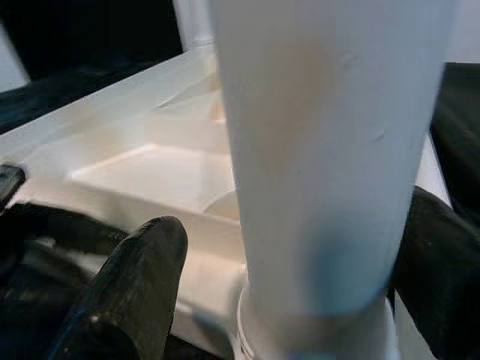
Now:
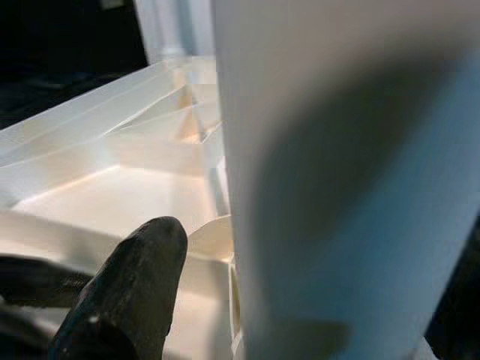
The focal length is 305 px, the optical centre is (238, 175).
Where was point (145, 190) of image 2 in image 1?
[177, 167]
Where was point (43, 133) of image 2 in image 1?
[88, 113]
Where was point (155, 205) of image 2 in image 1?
[186, 180]
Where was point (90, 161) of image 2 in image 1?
[129, 139]
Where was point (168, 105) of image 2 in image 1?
[201, 89]
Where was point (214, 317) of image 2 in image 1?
[233, 274]
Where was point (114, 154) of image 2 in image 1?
[150, 134]
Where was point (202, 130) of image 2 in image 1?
hidden
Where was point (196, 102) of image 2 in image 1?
hidden
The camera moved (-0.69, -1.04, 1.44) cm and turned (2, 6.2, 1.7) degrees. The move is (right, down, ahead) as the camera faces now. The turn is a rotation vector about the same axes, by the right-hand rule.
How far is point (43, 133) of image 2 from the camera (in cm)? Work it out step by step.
Match in image 1: (88, 113)
Lens distortion: small
Corrected for the turn = (88, 113) rotated by (-2, -6.2, -1.7) degrees = (44, 126)
Shift in y = 126 - 133 = -7 px, too small to triangulate
Depth ≈ 33.9 cm
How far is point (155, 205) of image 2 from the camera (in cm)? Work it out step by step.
Match in image 1: (186, 180)
Lens distortion: small
Corrected for the turn = (186, 180) rotated by (-2, -6.2, -1.7) degrees = (152, 193)
Shift in y = 193 - 205 = -12 px
Pixels from centre = 193 - 175 = 18 px
Depth = (focal length · move down - pixels from centre · move ahead) / shift = (305 · (-1.04) - 18 · 1.44) / (-12) = (-317.2 - 25.92) / (-12) = -343.12 / (-12) = 28.6 cm
